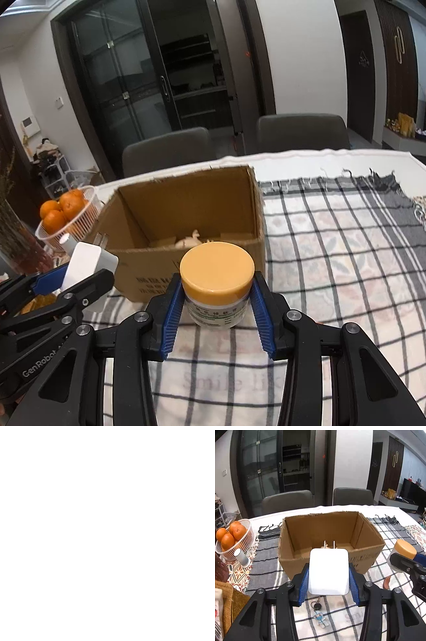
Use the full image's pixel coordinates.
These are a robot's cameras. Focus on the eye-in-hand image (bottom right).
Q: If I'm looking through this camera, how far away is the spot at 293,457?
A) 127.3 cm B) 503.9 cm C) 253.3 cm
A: C
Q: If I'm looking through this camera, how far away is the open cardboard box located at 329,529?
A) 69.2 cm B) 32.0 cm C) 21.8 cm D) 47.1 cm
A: B
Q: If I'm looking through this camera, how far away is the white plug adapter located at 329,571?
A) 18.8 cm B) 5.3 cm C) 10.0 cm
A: C
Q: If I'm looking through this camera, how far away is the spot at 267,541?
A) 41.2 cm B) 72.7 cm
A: A
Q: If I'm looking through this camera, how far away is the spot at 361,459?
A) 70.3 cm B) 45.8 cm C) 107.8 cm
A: C
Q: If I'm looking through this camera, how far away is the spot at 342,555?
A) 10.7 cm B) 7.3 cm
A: A
